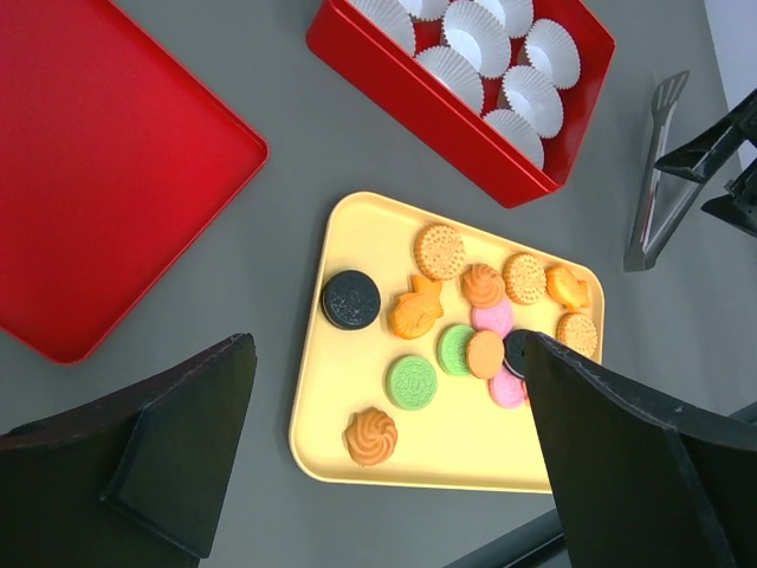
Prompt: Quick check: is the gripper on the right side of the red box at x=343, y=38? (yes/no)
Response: yes

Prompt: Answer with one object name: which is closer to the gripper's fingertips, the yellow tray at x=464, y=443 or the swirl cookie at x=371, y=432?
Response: swirl cookie

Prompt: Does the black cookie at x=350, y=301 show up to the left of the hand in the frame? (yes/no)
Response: yes

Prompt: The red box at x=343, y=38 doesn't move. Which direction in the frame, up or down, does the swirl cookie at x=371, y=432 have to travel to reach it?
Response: up

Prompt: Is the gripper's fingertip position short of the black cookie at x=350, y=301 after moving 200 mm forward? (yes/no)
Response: no

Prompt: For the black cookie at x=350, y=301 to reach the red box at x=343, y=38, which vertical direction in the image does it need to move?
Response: up

